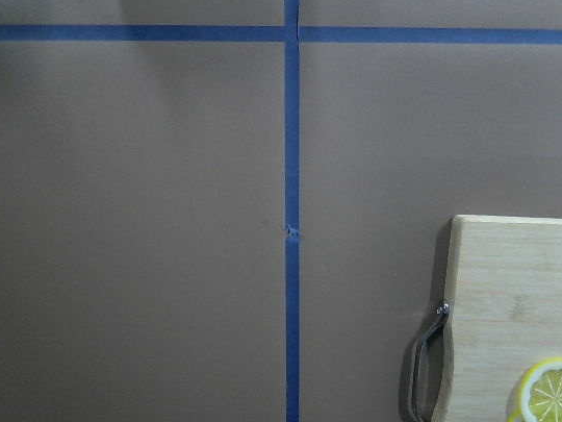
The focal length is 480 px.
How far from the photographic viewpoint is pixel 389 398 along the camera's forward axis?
1.115ft

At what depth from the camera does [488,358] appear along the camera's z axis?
32.1 centimetres

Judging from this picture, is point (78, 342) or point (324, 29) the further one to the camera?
point (78, 342)

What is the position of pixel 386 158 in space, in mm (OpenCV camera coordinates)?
(69, -34, 317)

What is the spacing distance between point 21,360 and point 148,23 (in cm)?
23.7

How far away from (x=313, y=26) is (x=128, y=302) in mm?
215

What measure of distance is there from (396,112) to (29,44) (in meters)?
0.231

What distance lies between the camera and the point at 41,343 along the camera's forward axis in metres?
0.326

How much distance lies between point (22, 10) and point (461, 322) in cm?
33.9

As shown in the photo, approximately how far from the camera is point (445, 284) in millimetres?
326

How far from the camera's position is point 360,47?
1.008ft

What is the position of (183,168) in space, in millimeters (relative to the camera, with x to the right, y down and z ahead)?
(-62, -27, 313)

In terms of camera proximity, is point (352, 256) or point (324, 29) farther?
point (352, 256)

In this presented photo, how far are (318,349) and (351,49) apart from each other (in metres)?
0.200

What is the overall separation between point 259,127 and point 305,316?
130mm

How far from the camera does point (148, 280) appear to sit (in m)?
0.323

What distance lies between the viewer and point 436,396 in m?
0.338

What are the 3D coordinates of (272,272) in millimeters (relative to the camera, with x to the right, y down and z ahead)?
(-6, 41, 325)

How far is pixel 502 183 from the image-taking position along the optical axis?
32.1cm

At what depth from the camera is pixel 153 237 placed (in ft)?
1.046
